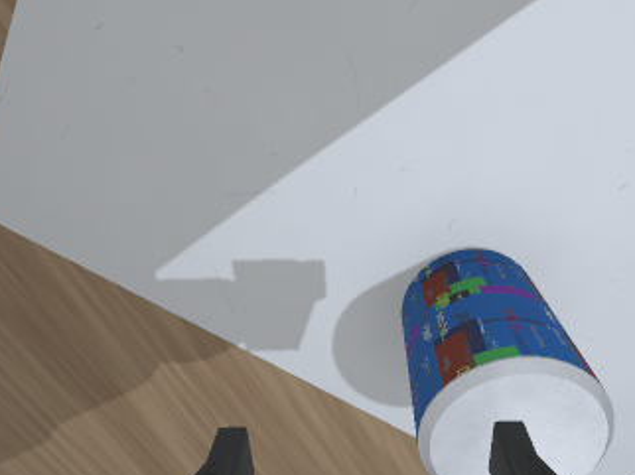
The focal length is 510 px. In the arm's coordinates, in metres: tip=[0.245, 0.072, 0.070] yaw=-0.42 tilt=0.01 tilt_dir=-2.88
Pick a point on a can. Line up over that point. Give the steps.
Can: pixel (495, 373)
Spot straight below the gripper: (368, 231)
Error right in the image: about 0.044 m
Error up in the image: about -0.014 m
Image right, in the arm's axes = (cos(yaw), sin(yaw)) = (cos(-0.42), sin(-0.42)) = (0.913, -0.408)
Image up, in the arm's axes = (-sin(yaw), cos(yaw)) = (0.408, 0.913)
Move = error right * image right + error up * image up = 0.044 * (0.913, -0.408) + (-0.014) * (0.408, 0.913) = (0.034, -0.031) m
Goal = tip + move = (0.245, 0.072) + (0.034, -0.031) = (0.279, 0.041) m
Distance to move = sqrt(0.034^2 + (-0.031)^2) = 0.046 m
Lined up to begin with (within 0.02 m)? 0.046 >= 0.02, so no
